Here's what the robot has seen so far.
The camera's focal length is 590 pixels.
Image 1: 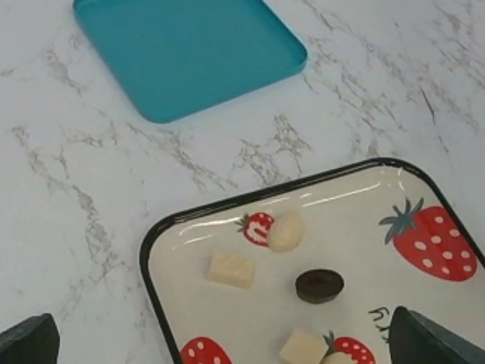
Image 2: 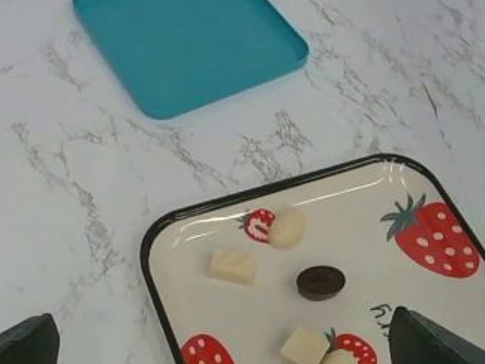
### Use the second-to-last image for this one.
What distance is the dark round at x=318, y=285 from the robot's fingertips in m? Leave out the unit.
0.303

